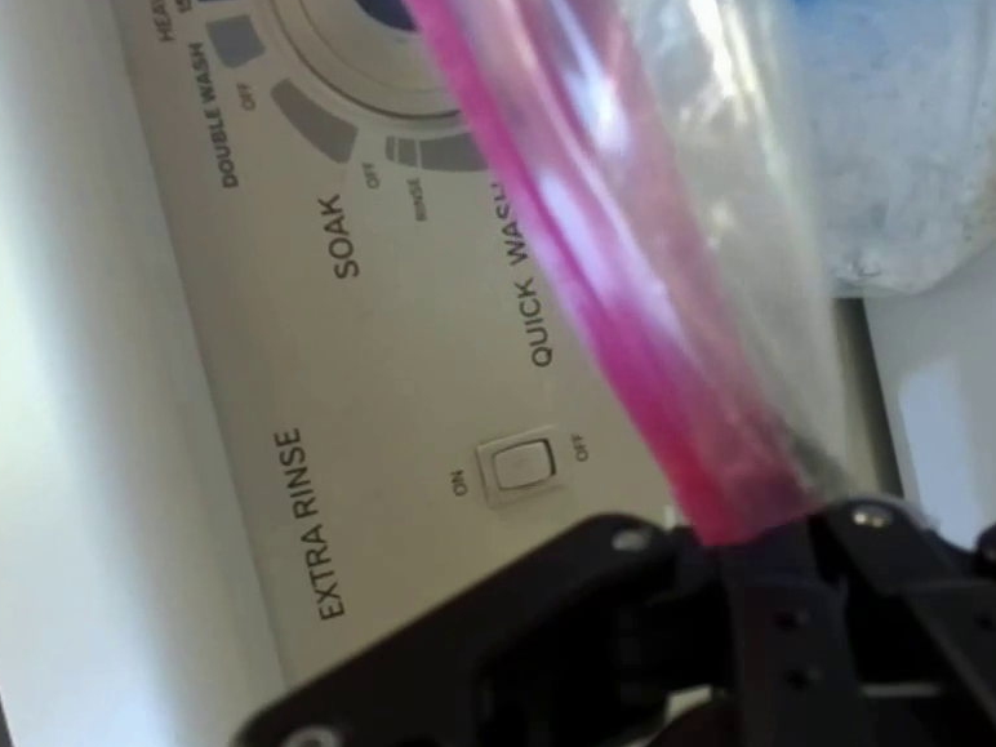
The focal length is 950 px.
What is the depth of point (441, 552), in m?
0.230
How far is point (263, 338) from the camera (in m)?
0.217
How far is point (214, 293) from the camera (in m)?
0.213
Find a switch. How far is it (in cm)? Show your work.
Location: (524, 465)
Edge pixels: (493, 474), (553, 457)
Apparent size = √((553 - 493)² + (474 - 457)²) = 62 px
Real size ≈ 1.6 cm
Depth = focal length × real size / apparent size = 950 × 1.6 / 62 = 24.5 cm
